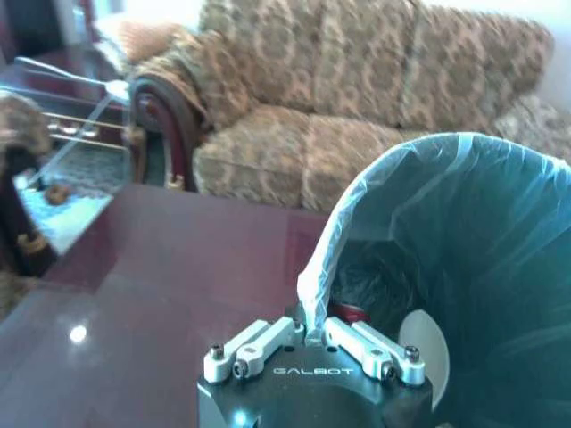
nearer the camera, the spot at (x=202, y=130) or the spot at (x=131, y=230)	The spot at (x=131, y=230).
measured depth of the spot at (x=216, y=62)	1.5m.
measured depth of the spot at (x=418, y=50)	1.7m.
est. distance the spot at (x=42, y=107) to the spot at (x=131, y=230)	1.1m.
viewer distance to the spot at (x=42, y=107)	1.5m.
